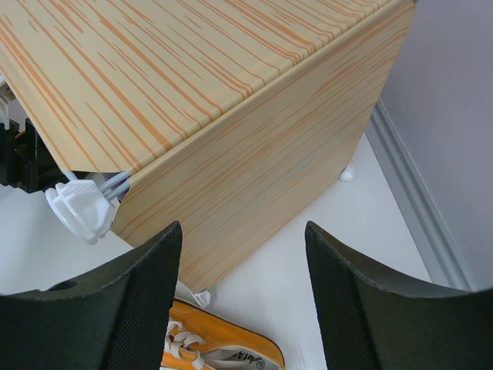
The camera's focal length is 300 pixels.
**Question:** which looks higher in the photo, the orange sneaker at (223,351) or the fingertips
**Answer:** the fingertips

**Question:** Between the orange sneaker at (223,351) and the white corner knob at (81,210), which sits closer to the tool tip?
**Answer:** white corner knob

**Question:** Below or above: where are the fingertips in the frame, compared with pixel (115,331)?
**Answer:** above

